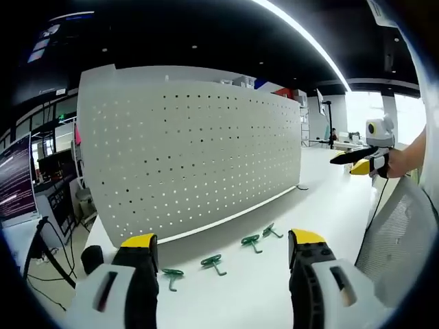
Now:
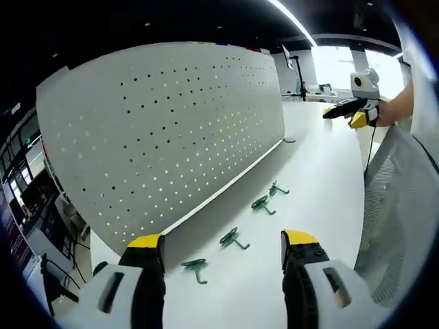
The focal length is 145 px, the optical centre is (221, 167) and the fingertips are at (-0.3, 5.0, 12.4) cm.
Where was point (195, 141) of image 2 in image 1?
[209, 172]
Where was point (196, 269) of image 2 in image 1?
[172, 278]
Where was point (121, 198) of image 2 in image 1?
[130, 200]
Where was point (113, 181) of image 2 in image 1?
[128, 185]
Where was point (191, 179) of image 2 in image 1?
[195, 204]
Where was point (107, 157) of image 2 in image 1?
[129, 164]
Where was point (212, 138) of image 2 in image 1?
[230, 171]
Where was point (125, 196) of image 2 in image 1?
[134, 200]
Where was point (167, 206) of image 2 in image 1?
[168, 220]
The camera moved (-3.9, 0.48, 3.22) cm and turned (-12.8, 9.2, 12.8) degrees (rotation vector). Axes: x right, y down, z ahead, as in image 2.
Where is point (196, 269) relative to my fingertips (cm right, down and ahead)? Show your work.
Match in image 1: (172, 278)
Lens distortion: too large to triangulate
Depth by eye ≈ 20.0 cm
Right of the camera ≈ -4.2 cm
Down from the camera ≈ 17.4 cm
Offset = (right, down, depth) − fingertips = (-4.2, 17.4, 20.0) − (-0.3, 5.0, 12.4) = (-3.9, 12.4, 7.6) cm
Between the fingers? no
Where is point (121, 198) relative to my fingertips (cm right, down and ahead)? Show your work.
Match in image 1: (130, 200)
Lens distortion: too large to triangulate
Depth by eye ≈ 20.4 cm
Right of the camera ≈ -17.5 cm
Down from the camera ≈ 5.4 cm
Offset = (right, down, depth) − fingertips = (-17.5, 5.4, 20.4) − (-0.3, 5.0, 12.4) = (-17.2, 0.4, 8.0) cm
Between the fingers? no
